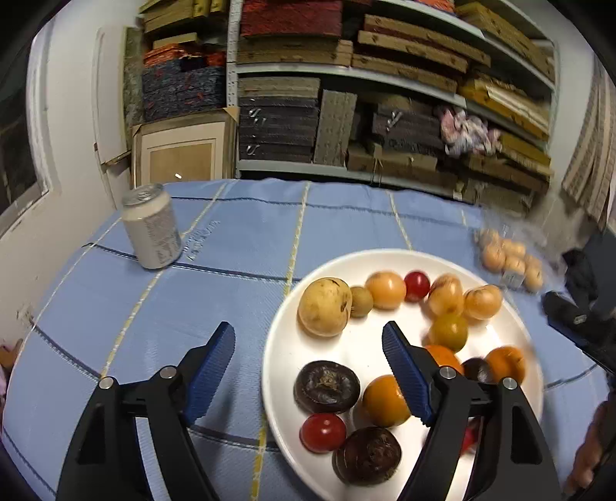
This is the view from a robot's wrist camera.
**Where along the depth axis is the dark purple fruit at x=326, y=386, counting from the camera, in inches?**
5.4 in

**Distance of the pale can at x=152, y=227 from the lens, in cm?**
21.3 cm

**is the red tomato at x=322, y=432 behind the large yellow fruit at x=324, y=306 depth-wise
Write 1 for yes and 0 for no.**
0

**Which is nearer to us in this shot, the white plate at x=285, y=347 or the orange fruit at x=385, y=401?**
the orange fruit

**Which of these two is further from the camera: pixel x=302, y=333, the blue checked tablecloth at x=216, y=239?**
the blue checked tablecloth at x=216, y=239

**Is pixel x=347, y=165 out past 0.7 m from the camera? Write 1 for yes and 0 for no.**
1

